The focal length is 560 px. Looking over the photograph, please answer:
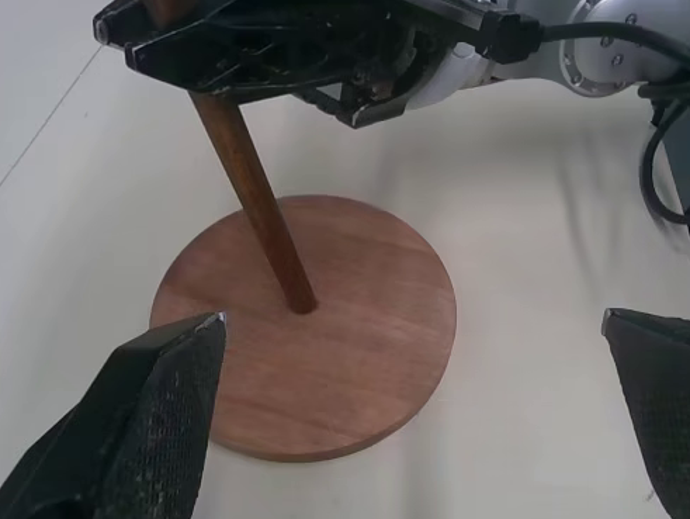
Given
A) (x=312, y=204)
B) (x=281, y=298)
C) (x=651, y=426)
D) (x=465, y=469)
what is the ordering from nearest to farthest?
(x=651, y=426) < (x=465, y=469) < (x=281, y=298) < (x=312, y=204)

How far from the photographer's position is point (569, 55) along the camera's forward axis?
0.756ft

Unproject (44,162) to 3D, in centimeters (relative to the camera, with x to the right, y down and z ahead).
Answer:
(-18.1, -5.8, 34.3)

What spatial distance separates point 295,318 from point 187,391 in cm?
17.2

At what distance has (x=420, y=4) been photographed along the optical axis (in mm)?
167

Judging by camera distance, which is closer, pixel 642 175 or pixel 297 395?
pixel 297 395

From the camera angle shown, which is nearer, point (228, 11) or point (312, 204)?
point (228, 11)

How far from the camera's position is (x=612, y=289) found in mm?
270

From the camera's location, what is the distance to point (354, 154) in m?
0.334

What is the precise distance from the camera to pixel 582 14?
0.715 feet

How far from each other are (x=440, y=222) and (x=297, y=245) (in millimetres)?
79

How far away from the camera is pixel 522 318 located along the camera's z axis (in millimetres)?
261

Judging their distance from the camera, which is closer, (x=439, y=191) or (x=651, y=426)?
(x=651, y=426)

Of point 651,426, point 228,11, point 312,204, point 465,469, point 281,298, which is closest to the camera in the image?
point 651,426

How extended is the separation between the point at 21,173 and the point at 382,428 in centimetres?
26.5

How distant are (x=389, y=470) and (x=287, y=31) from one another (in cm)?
16.5

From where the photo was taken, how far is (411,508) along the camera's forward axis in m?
0.210

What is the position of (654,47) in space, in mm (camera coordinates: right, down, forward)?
(126, -87, 221)

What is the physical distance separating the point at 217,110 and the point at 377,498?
0.155 meters

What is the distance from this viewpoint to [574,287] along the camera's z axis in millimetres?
271

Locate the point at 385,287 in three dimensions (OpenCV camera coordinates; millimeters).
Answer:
(20, 14, 264)

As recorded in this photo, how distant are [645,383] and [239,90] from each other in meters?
0.118

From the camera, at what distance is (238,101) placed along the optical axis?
15.3 centimetres
